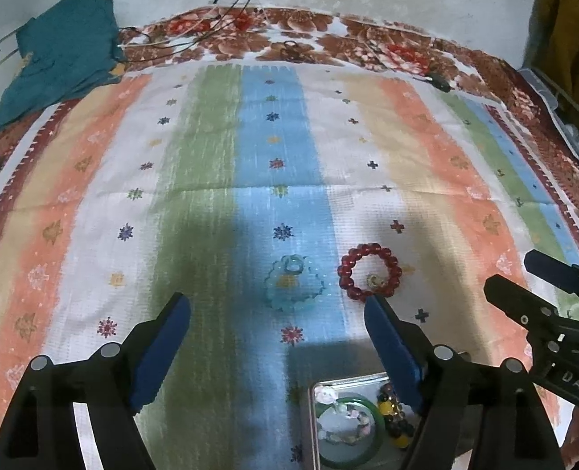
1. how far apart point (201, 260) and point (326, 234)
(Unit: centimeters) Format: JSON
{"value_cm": 14.2}
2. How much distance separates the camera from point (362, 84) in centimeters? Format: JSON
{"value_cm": 54.2}
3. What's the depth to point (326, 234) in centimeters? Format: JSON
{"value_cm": 31.2}
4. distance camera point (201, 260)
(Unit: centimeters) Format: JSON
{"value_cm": 27.9}
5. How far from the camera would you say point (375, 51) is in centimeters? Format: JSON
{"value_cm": 64.7}
